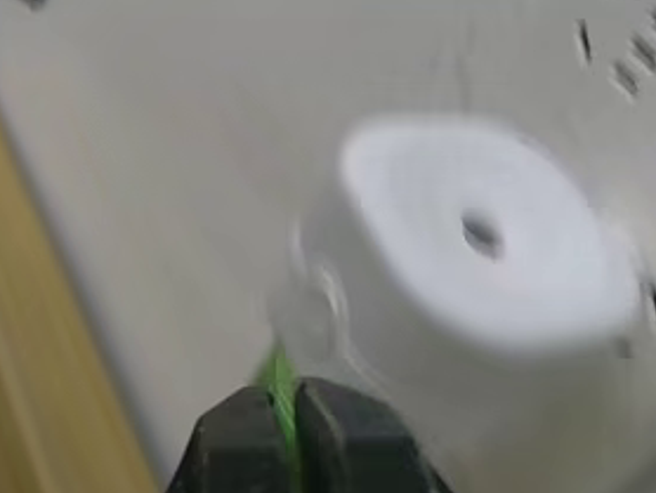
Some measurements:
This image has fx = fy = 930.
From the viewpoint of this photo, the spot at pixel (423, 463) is 7.7 cm away.
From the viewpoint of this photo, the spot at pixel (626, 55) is 17.1 cm away.
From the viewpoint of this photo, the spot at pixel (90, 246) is 47.1 cm away.
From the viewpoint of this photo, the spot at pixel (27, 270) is 48.6 cm away.
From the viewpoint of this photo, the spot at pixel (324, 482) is 7.4 cm away.
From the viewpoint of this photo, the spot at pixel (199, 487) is 7.2 cm away.
